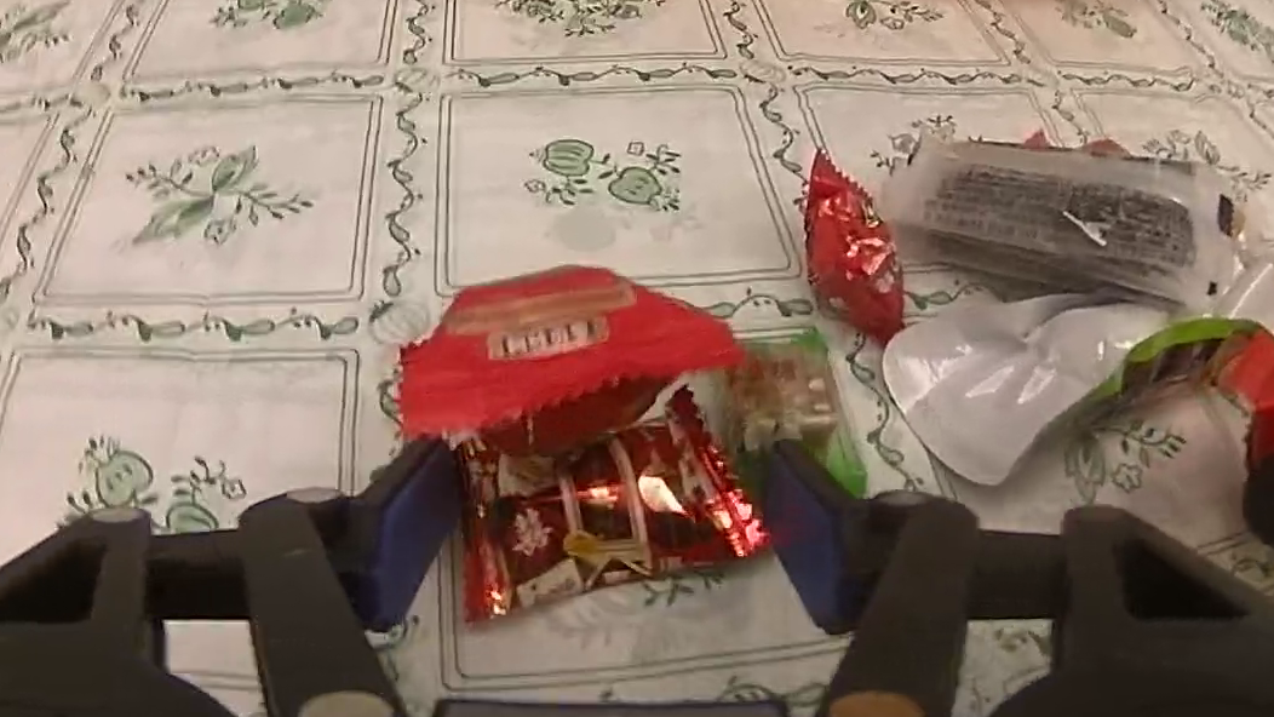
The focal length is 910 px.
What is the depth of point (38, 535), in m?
0.15
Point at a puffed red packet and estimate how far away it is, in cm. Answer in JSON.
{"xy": [848, 245], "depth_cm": 19.4}
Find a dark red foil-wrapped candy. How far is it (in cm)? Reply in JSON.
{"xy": [646, 502], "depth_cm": 15.4}
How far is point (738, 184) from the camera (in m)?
0.23
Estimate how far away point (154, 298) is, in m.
0.19
